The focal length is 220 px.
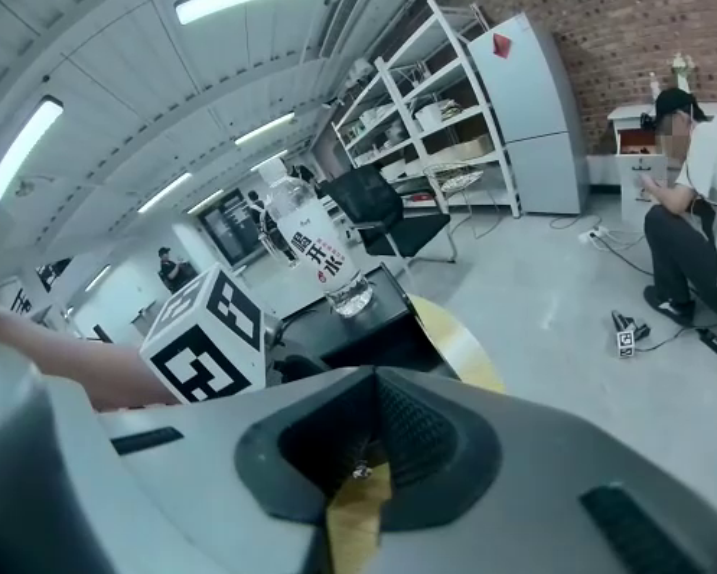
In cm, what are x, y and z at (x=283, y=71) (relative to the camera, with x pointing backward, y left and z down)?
(-203.1, 107.6, -283.9)

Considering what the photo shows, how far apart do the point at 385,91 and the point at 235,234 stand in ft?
15.483

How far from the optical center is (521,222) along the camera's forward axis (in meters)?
1.550

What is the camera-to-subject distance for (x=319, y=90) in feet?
11.268

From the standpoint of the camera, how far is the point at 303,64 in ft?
6.781

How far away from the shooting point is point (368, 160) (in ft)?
10.970

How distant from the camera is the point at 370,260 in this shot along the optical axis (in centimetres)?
260.9

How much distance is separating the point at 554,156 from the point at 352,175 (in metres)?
1.525

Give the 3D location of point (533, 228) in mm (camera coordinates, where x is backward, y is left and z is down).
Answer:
(-1423, -1425, -447)

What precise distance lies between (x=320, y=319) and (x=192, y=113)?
3.369 metres

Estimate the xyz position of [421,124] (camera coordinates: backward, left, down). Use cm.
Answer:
(-187.9, -66.4, -172.0)

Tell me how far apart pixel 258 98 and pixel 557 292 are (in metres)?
4.641

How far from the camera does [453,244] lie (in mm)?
1521

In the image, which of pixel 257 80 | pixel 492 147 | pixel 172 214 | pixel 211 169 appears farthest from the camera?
pixel 172 214

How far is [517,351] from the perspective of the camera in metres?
0.902

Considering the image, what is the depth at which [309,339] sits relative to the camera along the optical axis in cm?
31.3

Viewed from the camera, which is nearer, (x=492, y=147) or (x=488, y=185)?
(x=492, y=147)

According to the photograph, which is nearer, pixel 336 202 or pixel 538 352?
pixel 538 352

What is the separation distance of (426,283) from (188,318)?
5.384 feet

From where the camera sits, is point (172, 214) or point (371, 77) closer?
point (371, 77)

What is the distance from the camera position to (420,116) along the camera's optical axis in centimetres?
178.6

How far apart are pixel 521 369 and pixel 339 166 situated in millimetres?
5213

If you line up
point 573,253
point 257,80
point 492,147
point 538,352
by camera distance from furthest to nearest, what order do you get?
1. point 257,80
2. point 492,147
3. point 573,253
4. point 538,352
